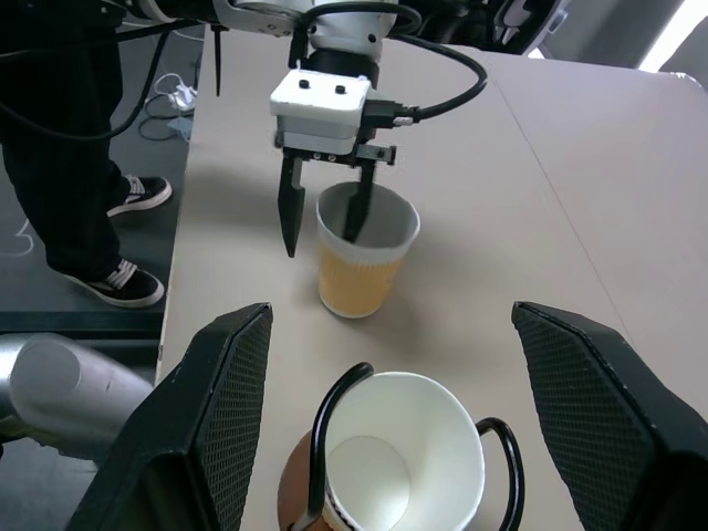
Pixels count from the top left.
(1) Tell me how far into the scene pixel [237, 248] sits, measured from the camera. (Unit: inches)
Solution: 14.6 inches
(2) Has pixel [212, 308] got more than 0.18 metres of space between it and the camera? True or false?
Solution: true
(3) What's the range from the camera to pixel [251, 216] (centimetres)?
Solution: 39.2 centimetres
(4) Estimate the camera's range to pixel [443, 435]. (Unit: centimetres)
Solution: 22.8 centimetres
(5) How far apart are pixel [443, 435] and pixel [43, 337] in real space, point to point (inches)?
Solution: 14.2 inches
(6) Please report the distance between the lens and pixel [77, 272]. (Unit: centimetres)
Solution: 103.1 centimetres
